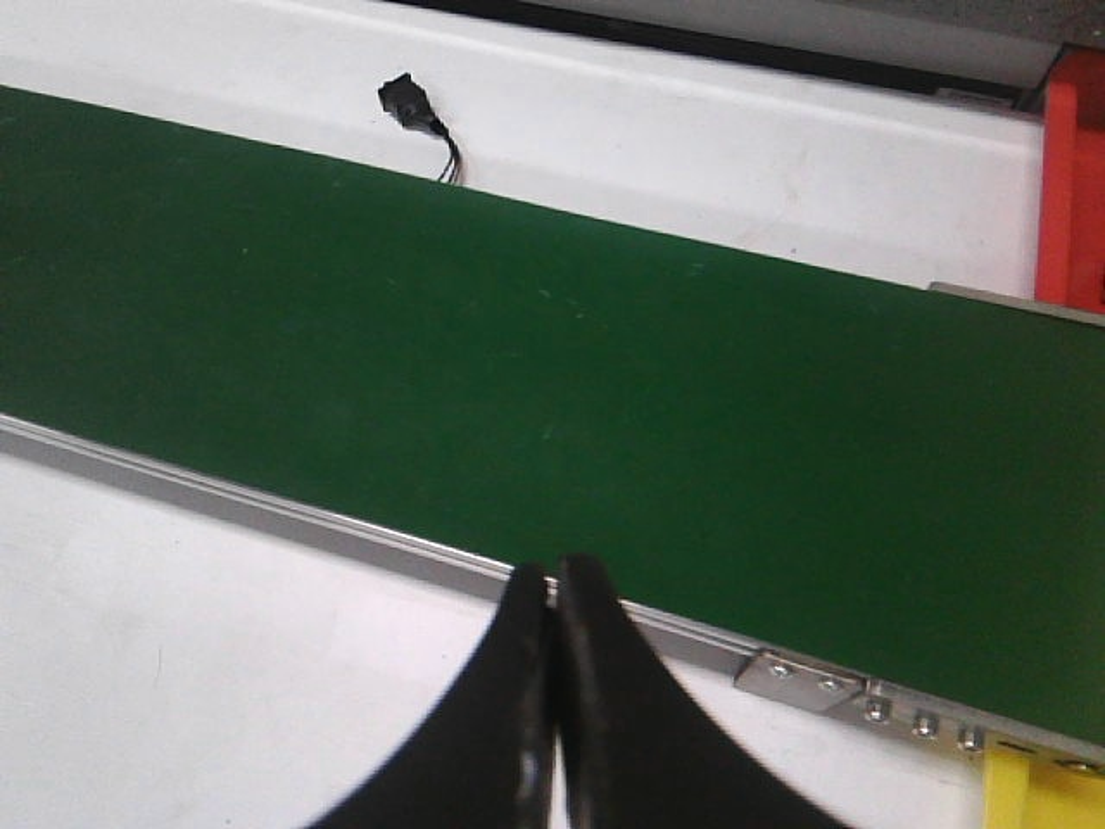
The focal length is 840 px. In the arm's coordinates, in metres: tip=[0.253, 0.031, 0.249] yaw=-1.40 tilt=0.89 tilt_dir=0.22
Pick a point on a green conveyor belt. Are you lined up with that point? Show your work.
Green conveyor belt: pixel (846, 470)
Spot straight below the gripper: (598, 770)
Offset right in the image ≈ 0.089 m
Offset up in the image ≈ 0.089 m
Image right, in the arm's axes = (cos(yaw), sin(yaw)) = (cos(-1.40), sin(-1.40)) = (0.170, -0.985)
Image up, in the arm's axes = (-sin(yaw), cos(yaw)) = (0.985, 0.170)
Move = offset right * image right + offset up * image up = 0.089 * (0.170, -0.985) + 0.089 * (0.985, 0.170) = (0.103, -0.073) m
New position = tip + move = (0.253, 0.031) + (0.103, -0.073) = (0.356, -0.042) m
Distance to move = sqrt(0.103^2 + (-0.073)^2) = 0.126 m
Lined up (within 0.02 m)? 0.126 >= 0.02, so no
